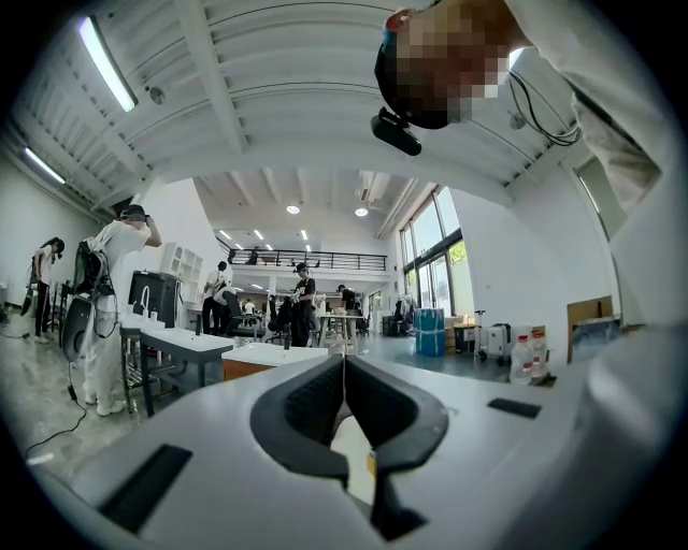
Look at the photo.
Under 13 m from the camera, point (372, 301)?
yes
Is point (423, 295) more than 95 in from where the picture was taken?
yes
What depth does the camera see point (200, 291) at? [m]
Maybe 3.501 m.
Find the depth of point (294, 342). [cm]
It's about 266.8 cm away.
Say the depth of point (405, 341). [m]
That's 4.499 m.
